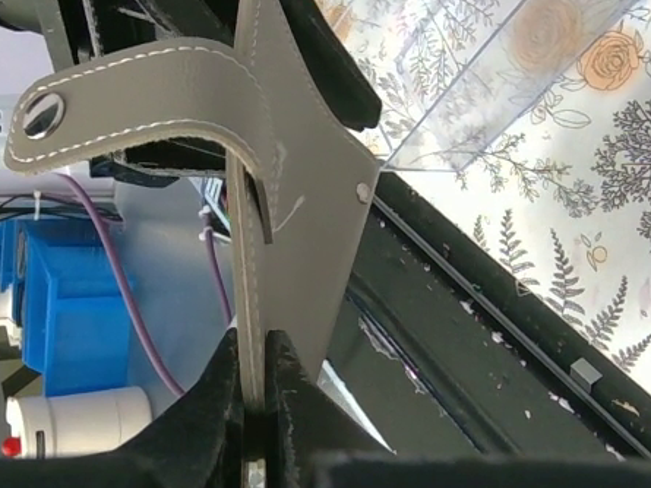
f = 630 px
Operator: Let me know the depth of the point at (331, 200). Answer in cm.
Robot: 17.5 cm
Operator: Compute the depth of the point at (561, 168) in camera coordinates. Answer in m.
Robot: 0.330 m
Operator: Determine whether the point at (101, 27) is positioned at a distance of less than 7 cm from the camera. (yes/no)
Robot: No
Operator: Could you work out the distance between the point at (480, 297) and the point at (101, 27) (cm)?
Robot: 26.5 cm
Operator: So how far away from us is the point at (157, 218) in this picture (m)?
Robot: 0.765 m
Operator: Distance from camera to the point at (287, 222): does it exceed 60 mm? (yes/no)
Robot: Yes
